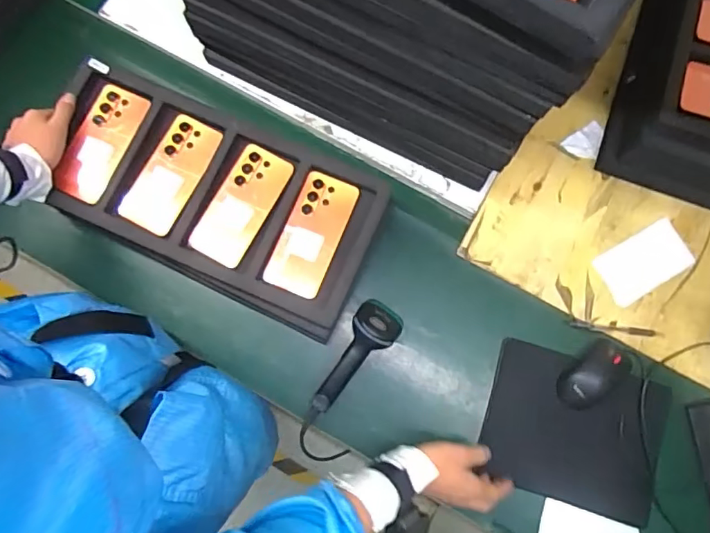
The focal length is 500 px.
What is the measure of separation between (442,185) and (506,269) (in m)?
0.162

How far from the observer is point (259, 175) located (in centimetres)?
71.1

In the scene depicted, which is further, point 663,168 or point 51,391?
point 663,168

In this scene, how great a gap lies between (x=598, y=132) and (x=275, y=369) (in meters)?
0.624

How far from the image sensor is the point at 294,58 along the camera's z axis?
66.6 centimetres

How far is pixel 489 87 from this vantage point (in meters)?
0.515

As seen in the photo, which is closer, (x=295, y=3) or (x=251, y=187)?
(x=295, y=3)

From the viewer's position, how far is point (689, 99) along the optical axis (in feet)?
2.271

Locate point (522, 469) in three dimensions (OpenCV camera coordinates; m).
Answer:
(0.241, 0.293, 0.725)

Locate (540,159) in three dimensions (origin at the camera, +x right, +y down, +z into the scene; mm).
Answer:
(292, -168, 791)

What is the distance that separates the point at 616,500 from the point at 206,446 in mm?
573

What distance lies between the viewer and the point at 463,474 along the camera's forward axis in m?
0.622

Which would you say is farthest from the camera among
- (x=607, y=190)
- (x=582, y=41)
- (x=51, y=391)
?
(x=607, y=190)

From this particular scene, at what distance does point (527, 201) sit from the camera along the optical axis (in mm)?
789

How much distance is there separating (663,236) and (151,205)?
769 millimetres

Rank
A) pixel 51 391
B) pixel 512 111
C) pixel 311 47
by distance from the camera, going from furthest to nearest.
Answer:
pixel 311 47, pixel 512 111, pixel 51 391

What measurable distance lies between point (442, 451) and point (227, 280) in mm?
359

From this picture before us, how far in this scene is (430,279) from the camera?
0.766m

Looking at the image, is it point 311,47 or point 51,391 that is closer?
point 51,391

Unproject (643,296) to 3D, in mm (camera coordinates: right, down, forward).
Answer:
(434, 45, 755)

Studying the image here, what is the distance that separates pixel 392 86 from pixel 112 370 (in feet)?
1.473

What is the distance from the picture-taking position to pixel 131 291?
30.32 inches

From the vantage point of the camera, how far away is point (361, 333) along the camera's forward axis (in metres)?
0.683
